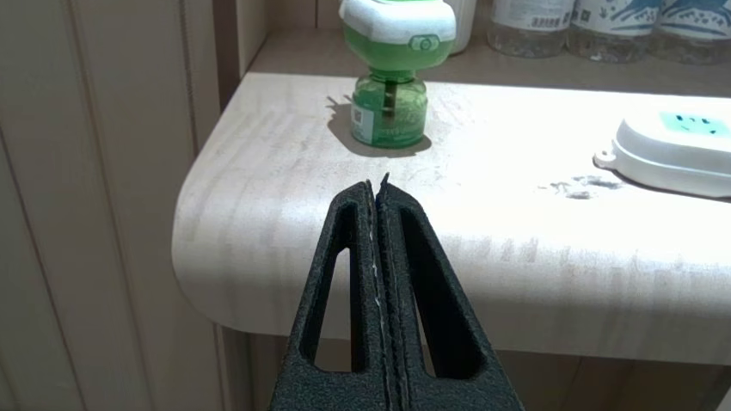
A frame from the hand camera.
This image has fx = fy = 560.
**Question:** How far away does the spot at pixel x=280, y=100 sit from the point where this was shot in cm? Reply in plain English.
**Answer:** 39.0 cm.

**Question:** Estimate the distance that separates the spot at pixel x=634, y=144 and the spot at pixel x=635, y=46. Report lengths in cm. Reply in plain English.
**Answer:** I get 24.1 cm.

**Question:** The spot at pixel x=45, y=370 is less than 50 cm from camera, true? (Y/N)
**Answer:** N

**Question:** Say the depth of the spot at pixel x=382, y=46. Report lengths in cm. Reply in plain English.
**Answer:** 29.3 cm, roughly.

**Question:** Find the distance between the spot at pixel x=467, y=180 and the camera. Report lengths in cm. Reply in plain English.
**Answer:** Around 30.5 cm.

**Question:** From the camera's viewpoint, is the spot at pixel x=635, y=46 closer in than the spot at pixel x=585, y=165? (Y/N)
**Answer:** N

